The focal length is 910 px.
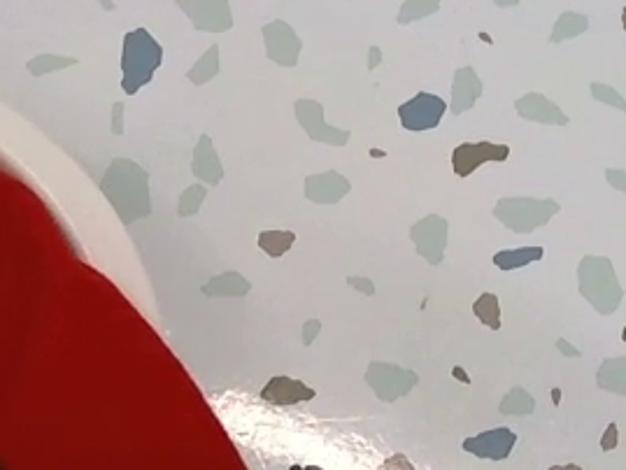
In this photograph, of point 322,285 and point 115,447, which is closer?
point 115,447

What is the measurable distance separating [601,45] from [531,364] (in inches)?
4.33

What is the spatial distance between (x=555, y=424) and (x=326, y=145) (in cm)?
10.7

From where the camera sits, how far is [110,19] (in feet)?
0.920

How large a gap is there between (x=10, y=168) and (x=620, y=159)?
20.3 cm

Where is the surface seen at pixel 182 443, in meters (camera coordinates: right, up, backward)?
(-0.022, -0.035, -0.149)

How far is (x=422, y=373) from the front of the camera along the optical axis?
0.880 ft

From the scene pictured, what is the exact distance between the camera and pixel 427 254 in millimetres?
280

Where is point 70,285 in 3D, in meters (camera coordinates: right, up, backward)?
(-0.043, -0.009, -0.159)

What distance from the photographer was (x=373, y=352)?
267mm

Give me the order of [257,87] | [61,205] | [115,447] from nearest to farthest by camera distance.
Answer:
[115,447] < [61,205] < [257,87]

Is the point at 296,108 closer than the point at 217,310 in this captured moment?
No

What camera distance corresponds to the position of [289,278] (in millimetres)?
268

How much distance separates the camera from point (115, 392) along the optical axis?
0.495 feet

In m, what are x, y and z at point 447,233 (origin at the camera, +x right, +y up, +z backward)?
(0.040, 0.000, -0.283)

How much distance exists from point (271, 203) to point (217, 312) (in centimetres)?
3.7

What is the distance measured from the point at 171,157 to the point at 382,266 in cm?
7.1

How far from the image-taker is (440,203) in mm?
286

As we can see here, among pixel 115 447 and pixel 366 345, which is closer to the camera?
pixel 115 447

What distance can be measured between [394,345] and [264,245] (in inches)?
1.89

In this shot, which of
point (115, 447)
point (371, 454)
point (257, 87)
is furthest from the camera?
point (257, 87)

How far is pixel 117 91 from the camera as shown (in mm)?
274

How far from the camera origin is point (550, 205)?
0.294 meters
